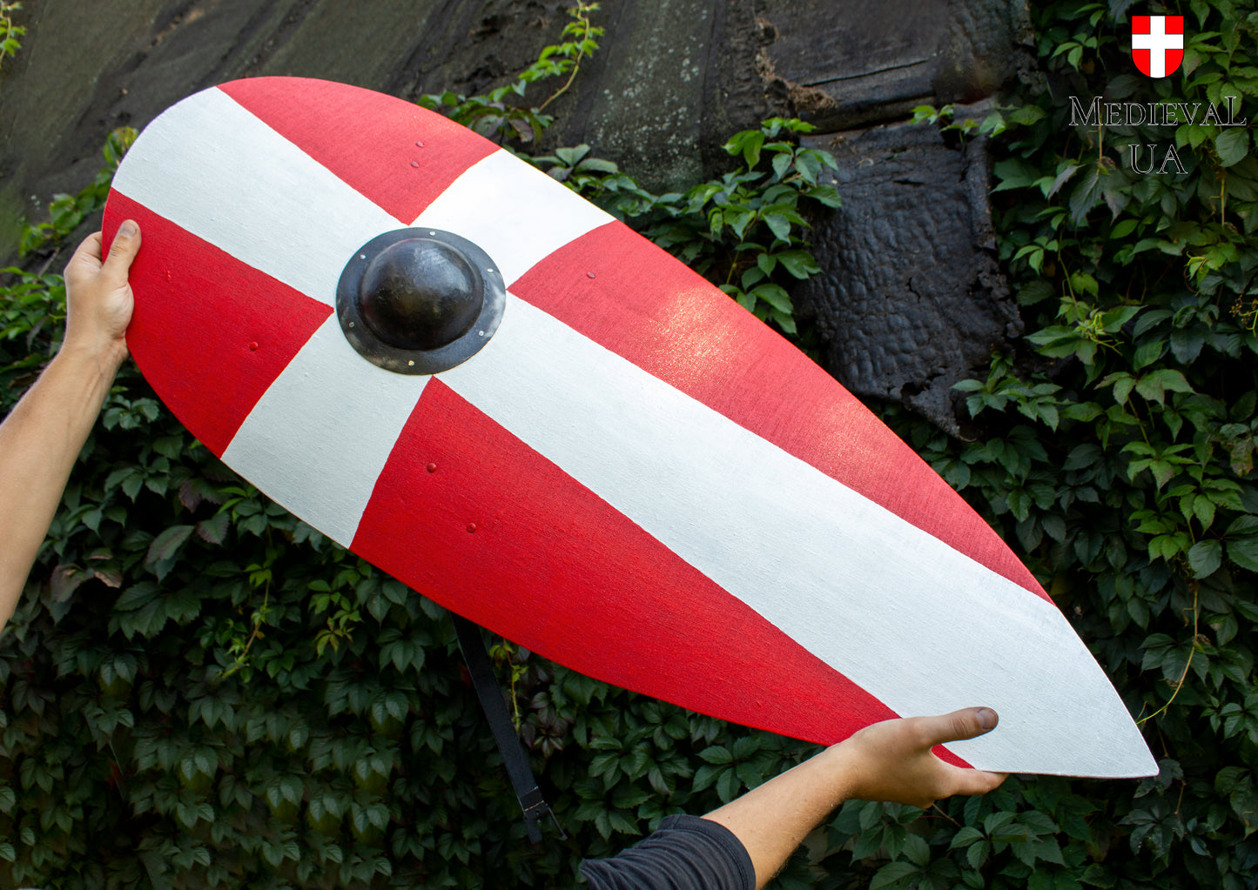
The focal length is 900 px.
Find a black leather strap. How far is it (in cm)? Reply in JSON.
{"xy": [503, 726], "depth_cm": 82.5}
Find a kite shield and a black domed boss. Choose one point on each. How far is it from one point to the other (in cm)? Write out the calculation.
Kite shield: at (574, 432), depth ~ 79.3 cm
Black domed boss: at (419, 301), depth ~ 76.6 cm
Offset across the image ~ 17.2 cm
Depth offset = 79.3 - 76.6 = 2.7 cm
Total distance = sqrt(offset across the image**2 + depth offset**2) = sqrt(17.2**2 + 2.7**2) = 17.4 cm
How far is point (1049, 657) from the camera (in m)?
0.767
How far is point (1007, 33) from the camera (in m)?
1.145
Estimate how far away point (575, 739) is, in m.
1.188
